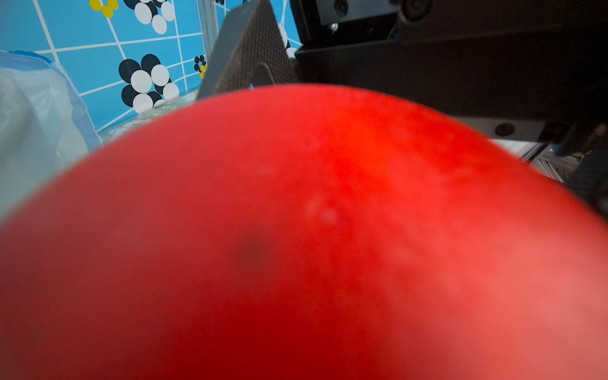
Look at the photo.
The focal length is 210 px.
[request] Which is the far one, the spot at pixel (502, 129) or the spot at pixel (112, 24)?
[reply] spot at pixel (112, 24)
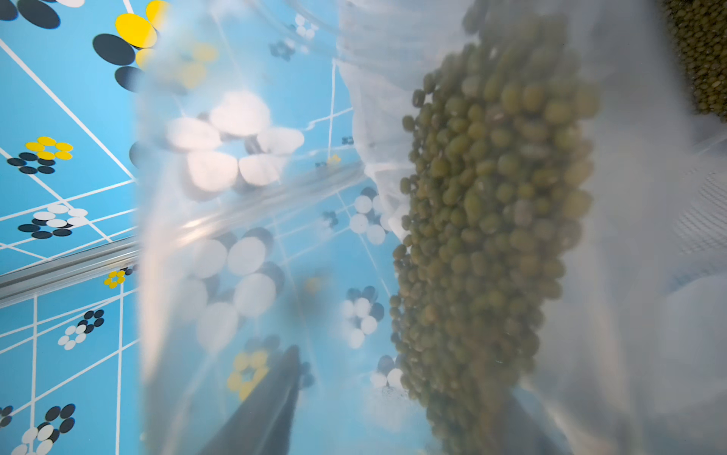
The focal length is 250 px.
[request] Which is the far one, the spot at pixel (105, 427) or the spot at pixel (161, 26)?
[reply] spot at pixel (105, 427)
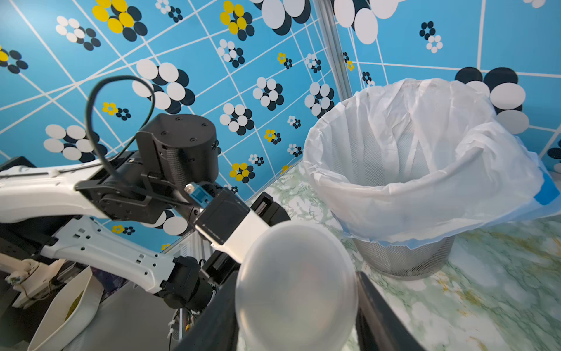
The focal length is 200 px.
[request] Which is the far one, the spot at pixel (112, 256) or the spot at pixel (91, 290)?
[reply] spot at pixel (91, 290)
